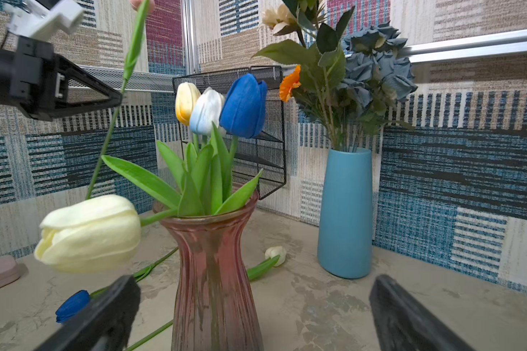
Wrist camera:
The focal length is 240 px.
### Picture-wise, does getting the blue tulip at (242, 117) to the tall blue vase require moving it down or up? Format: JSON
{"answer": "down"}

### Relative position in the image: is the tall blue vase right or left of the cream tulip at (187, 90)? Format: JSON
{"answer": "right"}

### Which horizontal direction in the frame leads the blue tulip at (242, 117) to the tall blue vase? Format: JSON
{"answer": "right"}

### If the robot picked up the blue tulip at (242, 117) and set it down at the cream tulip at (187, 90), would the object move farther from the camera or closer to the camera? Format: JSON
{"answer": "farther"}

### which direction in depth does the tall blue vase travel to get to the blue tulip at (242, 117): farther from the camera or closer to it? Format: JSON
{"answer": "closer"}

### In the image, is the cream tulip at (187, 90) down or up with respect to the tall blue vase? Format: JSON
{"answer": "up"}

